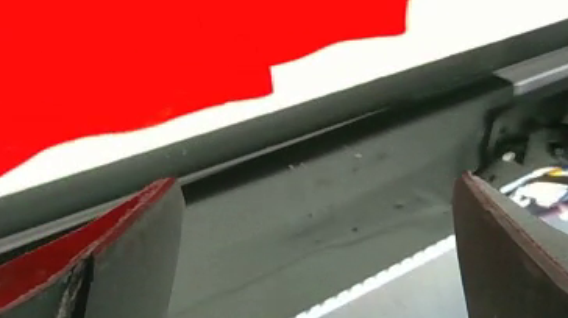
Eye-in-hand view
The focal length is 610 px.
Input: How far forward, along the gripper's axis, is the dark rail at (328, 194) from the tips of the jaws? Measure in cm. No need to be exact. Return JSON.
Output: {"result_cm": 11}
